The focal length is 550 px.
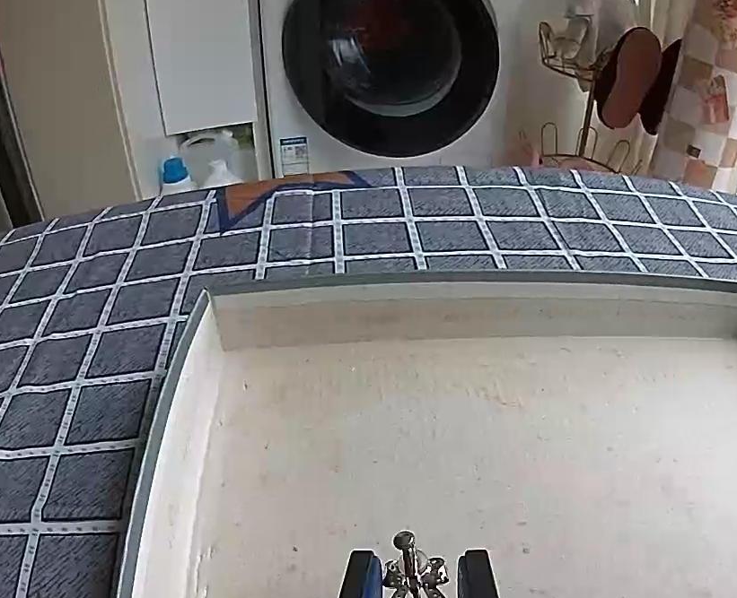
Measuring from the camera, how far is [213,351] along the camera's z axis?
0.745 feet

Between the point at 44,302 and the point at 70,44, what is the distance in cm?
82.1

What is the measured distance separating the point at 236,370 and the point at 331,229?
0.127 metres

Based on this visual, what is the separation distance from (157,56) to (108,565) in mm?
1328

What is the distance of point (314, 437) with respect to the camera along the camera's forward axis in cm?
20.5

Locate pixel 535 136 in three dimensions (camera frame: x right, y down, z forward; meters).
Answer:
(0.421, -0.443, 1.374)

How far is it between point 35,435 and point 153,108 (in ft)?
4.080

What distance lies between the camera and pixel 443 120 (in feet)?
3.851

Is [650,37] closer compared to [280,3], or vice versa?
[650,37]

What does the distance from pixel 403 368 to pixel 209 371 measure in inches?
3.19

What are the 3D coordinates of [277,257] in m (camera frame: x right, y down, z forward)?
(-0.051, -0.024, 0.312)

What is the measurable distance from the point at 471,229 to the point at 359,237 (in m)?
0.068

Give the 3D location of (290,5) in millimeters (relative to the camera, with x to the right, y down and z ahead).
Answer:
(-189, -690, 1152)

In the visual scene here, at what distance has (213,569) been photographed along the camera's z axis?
162mm

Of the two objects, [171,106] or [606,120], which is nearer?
[606,120]

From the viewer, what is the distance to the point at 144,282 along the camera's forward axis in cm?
30.3

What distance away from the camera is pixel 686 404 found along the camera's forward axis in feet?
0.688

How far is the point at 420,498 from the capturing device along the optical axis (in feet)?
0.592

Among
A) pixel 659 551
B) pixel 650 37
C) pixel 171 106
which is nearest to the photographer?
pixel 659 551

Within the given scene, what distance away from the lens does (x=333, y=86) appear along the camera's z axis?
1.239 meters

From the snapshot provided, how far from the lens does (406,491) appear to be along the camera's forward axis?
0.183 m

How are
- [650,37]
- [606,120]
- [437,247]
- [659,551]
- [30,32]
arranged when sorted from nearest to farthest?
[659,551], [437,247], [30,32], [650,37], [606,120]
